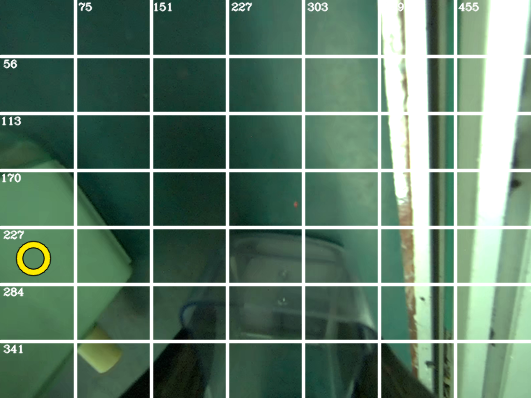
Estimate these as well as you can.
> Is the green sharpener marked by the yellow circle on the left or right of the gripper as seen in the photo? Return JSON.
{"value": "left"}
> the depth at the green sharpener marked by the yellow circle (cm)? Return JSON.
{"value_cm": 6.5}
